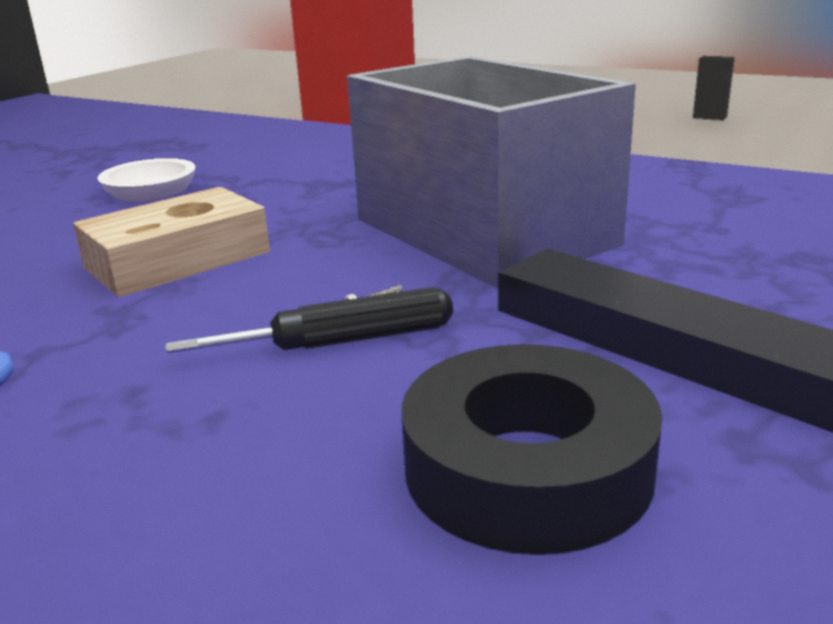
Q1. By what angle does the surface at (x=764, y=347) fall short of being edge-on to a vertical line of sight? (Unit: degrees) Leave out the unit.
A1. 90

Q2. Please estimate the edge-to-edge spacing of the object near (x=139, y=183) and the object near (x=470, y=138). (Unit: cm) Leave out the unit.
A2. 10.8

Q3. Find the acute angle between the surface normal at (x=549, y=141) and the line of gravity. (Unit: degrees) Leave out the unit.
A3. 90

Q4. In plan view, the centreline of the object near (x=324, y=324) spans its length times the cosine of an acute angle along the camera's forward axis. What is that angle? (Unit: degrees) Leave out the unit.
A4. 77

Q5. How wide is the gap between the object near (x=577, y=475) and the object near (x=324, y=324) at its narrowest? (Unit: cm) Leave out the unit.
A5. 4.6

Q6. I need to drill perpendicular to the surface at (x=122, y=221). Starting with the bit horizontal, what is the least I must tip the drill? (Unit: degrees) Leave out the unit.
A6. 90

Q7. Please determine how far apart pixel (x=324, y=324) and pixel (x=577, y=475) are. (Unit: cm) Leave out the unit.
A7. 11.5

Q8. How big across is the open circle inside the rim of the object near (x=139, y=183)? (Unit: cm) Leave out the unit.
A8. 4.1

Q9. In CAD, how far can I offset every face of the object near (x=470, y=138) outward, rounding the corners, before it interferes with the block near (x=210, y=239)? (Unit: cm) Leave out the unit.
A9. 5.1

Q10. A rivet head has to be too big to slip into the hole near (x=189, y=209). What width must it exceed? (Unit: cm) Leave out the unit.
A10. 2.1

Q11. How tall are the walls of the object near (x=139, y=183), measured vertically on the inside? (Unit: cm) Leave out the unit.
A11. 0.8

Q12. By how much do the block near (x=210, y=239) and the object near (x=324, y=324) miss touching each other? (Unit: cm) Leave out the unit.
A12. 6.6

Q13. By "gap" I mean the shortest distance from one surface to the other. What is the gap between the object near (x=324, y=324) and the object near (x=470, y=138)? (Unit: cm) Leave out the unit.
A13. 3.1

